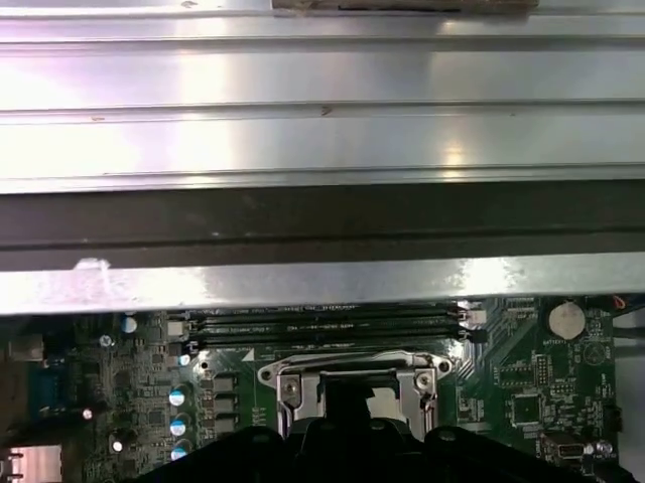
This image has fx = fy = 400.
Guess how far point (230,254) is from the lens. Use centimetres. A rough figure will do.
6
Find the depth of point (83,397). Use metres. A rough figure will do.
0.20
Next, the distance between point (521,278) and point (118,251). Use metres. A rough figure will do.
0.06
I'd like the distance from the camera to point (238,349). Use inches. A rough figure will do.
8
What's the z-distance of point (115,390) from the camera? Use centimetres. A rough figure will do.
21
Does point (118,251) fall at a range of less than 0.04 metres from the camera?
Nope.
